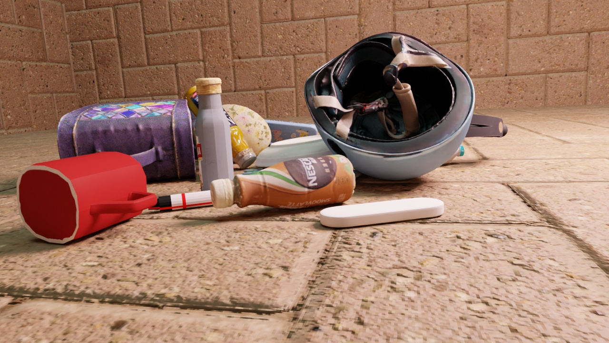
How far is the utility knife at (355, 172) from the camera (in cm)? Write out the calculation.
Edges: (244, 170), (361, 174)
Real size across the view ≈ 18.8 cm
Apparent size = √((361 - 244)² + (174 - 170)²) = 117 px
Focal length ≈ 440 px
Depth = focal length × real size / apparent size = 440 × 18.8 / 117 = 70.7 cm
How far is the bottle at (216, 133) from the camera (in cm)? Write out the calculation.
Edges: (196, 78), (209, 189)
Real size across the view ≈ 15.3 cm
Apparent size = √((209 - 196)² + (189 - 78)²) = 112 px
Depth = focal length × real size / apparent size = 440 × 15.3 / 112 = 60.1 cm
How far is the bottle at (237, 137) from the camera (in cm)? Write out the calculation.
Edges: (189, 88), (252, 163)
Real size across the view ≈ 19.0 cm
Apparent size = √((252 - 189)² + (163 - 88)²) = 98 px
Depth = focal length × real size / apparent size = 440 × 19.0 / 98 = 85.3 cm
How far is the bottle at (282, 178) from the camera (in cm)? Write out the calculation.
Edges: (210, 193), (355, 177)
Real size across the view ≈ 17.1 cm
Apparent size = √((355 - 210)² + (193 - 177)²) = 146 px
Depth = focal length × real size / apparent size = 440 × 17.1 / 146 = 51.5 cm
